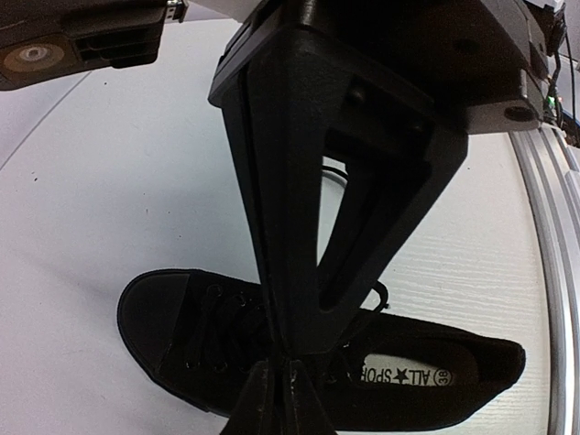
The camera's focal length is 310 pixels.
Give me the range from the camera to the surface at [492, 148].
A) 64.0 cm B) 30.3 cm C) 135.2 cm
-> B)
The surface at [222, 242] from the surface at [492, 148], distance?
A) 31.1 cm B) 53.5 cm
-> A)
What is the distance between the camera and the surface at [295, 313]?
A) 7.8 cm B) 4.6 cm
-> A)
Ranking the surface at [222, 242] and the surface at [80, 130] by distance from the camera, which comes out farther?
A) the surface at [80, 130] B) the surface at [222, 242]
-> A)
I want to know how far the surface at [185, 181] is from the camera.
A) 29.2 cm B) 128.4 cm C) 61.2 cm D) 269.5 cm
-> A)
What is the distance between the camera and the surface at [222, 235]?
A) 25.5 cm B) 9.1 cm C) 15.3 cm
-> A)
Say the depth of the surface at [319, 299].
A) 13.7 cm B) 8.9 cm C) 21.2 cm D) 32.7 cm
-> B)
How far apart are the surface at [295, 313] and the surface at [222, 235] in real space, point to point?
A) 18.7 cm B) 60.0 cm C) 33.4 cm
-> A)
